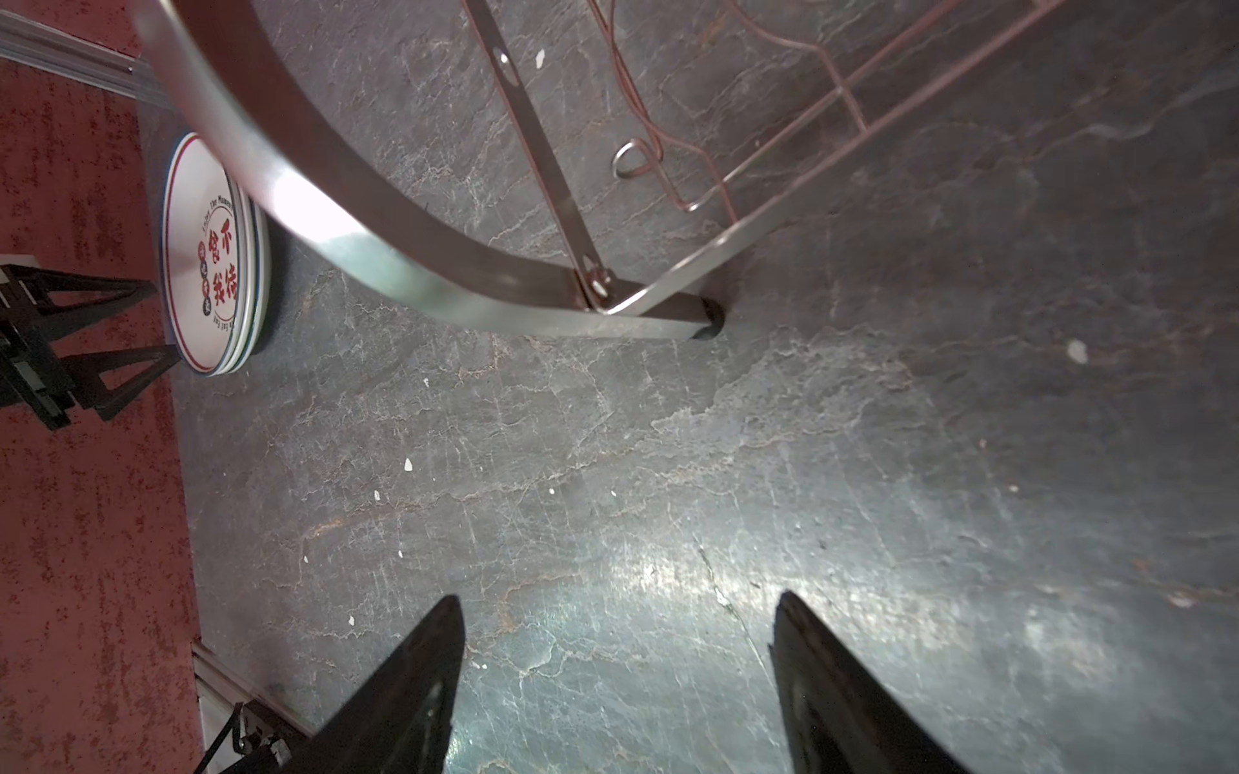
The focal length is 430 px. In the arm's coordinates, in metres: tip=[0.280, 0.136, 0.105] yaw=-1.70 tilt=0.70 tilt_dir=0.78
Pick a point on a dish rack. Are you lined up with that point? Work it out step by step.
Dish rack: at (230, 84)
Spot straight below the gripper: (746, 504)
Error right in the picture ≈ -0.026 m
Error up in the picture ≈ 0.089 m
Picture right, in the arm's axes = (cos(yaw), sin(yaw)) = (cos(-1.70), sin(-1.70)) = (-0.129, -0.992)
Picture up, in the arm's axes = (-sin(yaw), cos(yaw)) = (0.992, -0.129)
Move = error right · picture right + error up · picture up = -0.026 · (-0.129, -0.992) + 0.089 · (0.992, -0.129) = (0.092, 0.014) m
Goal = tip + move = (0.280, 0.136) + (0.092, 0.014) = (0.372, 0.150) m
Length of the move = √(0.092² + 0.014²) = 0.093 m
Lined up (within 0.02 m)? 0.093 ≥ 0.02, so no
